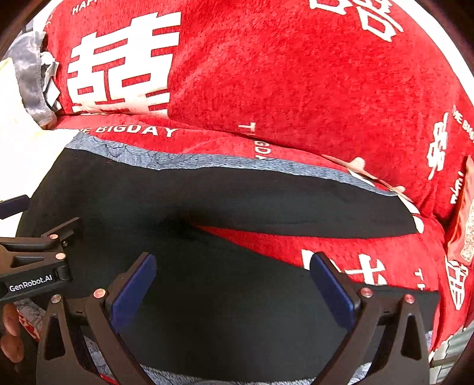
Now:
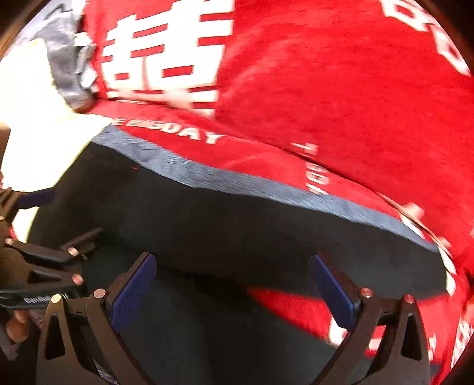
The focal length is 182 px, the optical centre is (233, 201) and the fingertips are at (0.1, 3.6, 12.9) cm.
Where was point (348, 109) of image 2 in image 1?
[280, 89]
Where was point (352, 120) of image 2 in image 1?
[284, 97]
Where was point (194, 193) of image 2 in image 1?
[161, 174]
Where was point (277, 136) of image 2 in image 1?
[223, 122]
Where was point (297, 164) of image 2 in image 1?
[244, 142]
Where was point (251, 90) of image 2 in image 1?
[198, 88]
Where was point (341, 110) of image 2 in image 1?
[273, 90]
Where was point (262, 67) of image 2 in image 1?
[207, 67]
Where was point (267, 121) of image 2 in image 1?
[213, 111]
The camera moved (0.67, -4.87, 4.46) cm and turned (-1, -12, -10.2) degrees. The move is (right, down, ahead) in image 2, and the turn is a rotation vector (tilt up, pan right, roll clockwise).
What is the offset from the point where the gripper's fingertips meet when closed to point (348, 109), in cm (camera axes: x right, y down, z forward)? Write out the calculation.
Match in image 1: (280, 89)
Lens distortion: large, but it mostly cancels out here
Corrected for the turn = (280, 89) rotated by (1, 12, 10.2) degrees = (347, 88)
Disparity in y = 88 - 109 = -21 px
Pixels from centre = 88 - 201 = -113 px
Depth = (focal length * move down - pixels from centre * move ahead) / disparity = (182 * (-4.87) - (-113) * 4.46) / (-21) = (-886.34 - (-503.98)) / (-21) = -382.36 / (-21) = 18.2 cm
Right of the camera ~ 15.3 cm
Down from the camera ~ -12.2 cm
From the fingertips = (right, down, depth) - fingertips = (15.3, -12.2, 18.2) - (0.1, 3.6, 12.9) = (15.2, -15.8, 5.3) cm
If I closed now, would that point be between the fingertips? no
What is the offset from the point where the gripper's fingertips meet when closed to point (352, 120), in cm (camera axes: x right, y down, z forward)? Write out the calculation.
Match in image 1: (284, 97)
Lens distortion: large, but it mostly cancels out here
Corrected for the turn = (284, 97) rotated by (1, 12, 10.2) degrees = (350, 98)
Disparity in y = 98 - 120 = -22 px
Pixels from centre = 98 - 201 = -103 px
Depth = (focal length * move down - pixels from centre * move ahead) / disparity = (182 * (-4.87) - (-103) * 4.46) / (-22) = (-886.34 - (-459.38)) / (-22) = -426.96 / (-22) = 19.4 cm
Right of the camera ~ 16.5 cm
Down from the camera ~ -11.2 cm
From the fingertips = (right, down, depth) - fingertips = (16.5, -11.2, 19.4) - (0.1, 3.6, 12.9) = (16.4, -14.8, 6.5) cm
If I closed now, would that point be between the fingertips? no
